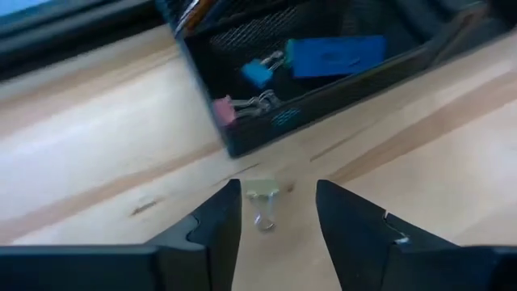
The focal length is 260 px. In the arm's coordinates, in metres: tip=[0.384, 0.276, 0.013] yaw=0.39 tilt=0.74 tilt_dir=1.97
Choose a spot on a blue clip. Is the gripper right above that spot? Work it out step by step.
Blue clip: at (260, 72)
Going straight down, the gripper lands at: (281, 203)
Error right in the image ≈ -0.010 m
Error up in the image ≈ 0.073 m
Image right, in the arm's axes = (cos(yaw), sin(yaw)) = (cos(0.39), sin(0.39)) = (0.925, 0.380)
Image up, in the arm's axes = (-sin(yaw), cos(yaw)) = (-0.380, 0.925)
Move = error right × image right + error up × image up = -0.010 × (0.925, 0.380) + 0.073 × (-0.380, 0.925) = (-0.037, 0.064) m
Target = tip + move = (0.384, 0.276) + (-0.037, 0.064) = (0.347, 0.340) m
Distance to move = √((-0.037)² + 0.064²) = 0.074 m
Lined up (within 0.02 m)? 0.074 ≥ 0.02, so no
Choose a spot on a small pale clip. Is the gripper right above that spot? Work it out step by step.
Small pale clip: at (262, 201)
Going straight down, the gripper lands at: (281, 203)
Error right in the image ≈ -0.009 m
Error up in the image ≈ 0.002 m
Image right, in the arm's axes = (cos(yaw), sin(yaw)) = (cos(0.39), sin(0.39)) = (0.925, 0.380)
Image up, in the arm's axes = (-sin(yaw), cos(yaw)) = (-0.380, 0.925)
Move = error right × image right + error up × image up = -0.009 × (0.925, 0.380) + 0.002 × (-0.380, 0.925) = (-0.009, -0.002) m
Target = tip + move = (0.384, 0.276) + (-0.009, -0.002) = (0.375, 0.274) m
Distance to move = √((-0.009)² + (-0.002)²) = 0.009 m
Lined up (within 0.02 m)? 0.009 < 0.02, so yes
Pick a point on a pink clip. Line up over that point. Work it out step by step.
Pink clip: at (230, 109)
Going straight down, the gripper lands at: (281, 203)
Error right in the image ≈ -0.026 m
Error up in the image ≈ 0.051 m
Image right, in the arm's axes = (cos(yaw), sin(yaw)) = (cos(0.39), sin(0.39)) = (0.925, 0.380)
Image up, in the arm's axes = (-sin(yaw), cos(yaw)) = (-0.380, 0.925)
Move = error right × image right + error up × image up = -0.026 × (0.925, 0.380) + 0.051 × (-0.380, 0.925) = (-0.043, 0.037) m
Target = tip + move = (0.384, 0.276) + (-0.043, 0.037) = (0.341, 0.313) m
Distance to move = √((-0.043)² + 0.037²) = 0.057 m
Already lined up (within 0.02 m)? 0.057 ≥ 0.02, so no
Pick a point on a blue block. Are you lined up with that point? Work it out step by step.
Blue block: at (335, 55)
Going straight down, the gripper lands at: (281, 203)
Error right in the image ≈ 0.032 m
Error up in the image ≈ 0.079 m
Image right, in the arm's axes = (cos(yaw), sin(yaw)) = (cos(0.39), sin(0.39)) = (0.925, 0.380)
Image up, in the arm's axes = (-sin(yaw), cos(yaw)) = (-0.380, 0.925)
Move = error right × image right + error up × image up = 0.032 × (0.925, 0.380) + 0.079 × (-0.380, 0.925) = (0.000, 0.085) m
Target = tip + move = (0.384, 0.276) + (0.000, 0.085) = (0.384, 0.361) m
Distance to move = √(0.000² + 0.085²) = 0.085 m
Lined up (within 0.02 m)? 0.085 ≥ 0.02, so no
